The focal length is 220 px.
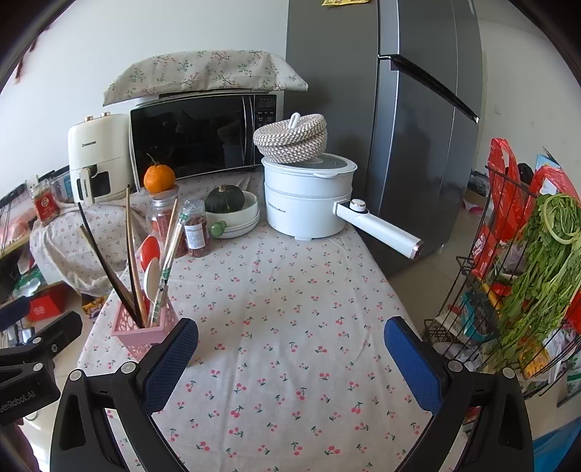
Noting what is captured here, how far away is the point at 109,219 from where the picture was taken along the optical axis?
50.0cm

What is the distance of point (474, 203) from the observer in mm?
1705

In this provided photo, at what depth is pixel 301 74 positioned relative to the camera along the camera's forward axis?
66.7 centimetres

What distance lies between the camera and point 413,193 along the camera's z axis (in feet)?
2.12

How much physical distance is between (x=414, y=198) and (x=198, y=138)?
706mm

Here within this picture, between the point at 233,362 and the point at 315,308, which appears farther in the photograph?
the point at 315,308

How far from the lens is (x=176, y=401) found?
21.7cm

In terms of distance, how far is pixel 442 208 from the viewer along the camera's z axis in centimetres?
83.8

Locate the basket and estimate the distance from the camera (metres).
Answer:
(138,332), 0.196 metres

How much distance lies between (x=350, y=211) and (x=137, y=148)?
1.907ft

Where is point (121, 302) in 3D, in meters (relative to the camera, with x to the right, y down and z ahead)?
(-0.224, 0.062, 0.228)

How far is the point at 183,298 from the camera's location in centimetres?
37.0

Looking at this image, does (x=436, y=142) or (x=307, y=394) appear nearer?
(x=307, y=394)

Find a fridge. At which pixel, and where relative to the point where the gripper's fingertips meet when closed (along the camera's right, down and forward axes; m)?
[417, 127], offset (0.362, -0.408, 0.370)

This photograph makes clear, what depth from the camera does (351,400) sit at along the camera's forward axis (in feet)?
0.77

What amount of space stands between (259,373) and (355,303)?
207mm

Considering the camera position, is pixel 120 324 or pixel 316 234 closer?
pixel 120 324

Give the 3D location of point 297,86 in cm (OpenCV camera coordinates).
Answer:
(1.6, -49.6, 52.1)

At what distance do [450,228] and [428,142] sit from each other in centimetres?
68.3
